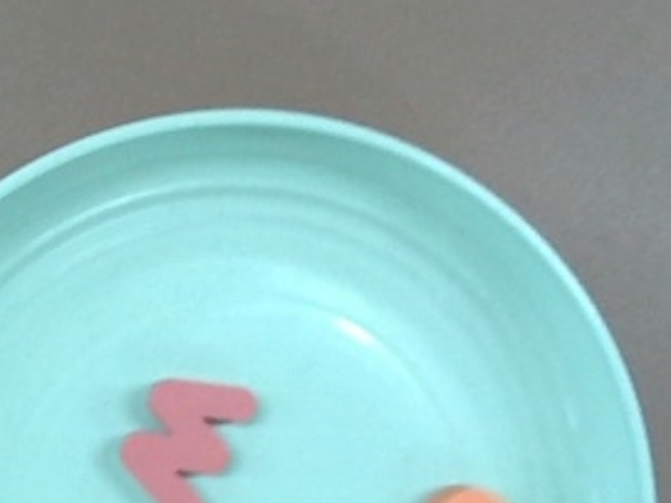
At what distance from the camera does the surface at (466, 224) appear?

23.5 centimetres

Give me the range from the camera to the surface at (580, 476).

24.2 centimetres

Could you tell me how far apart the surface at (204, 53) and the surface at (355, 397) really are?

9.4 centimetres

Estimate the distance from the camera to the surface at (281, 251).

23.6 centimetres

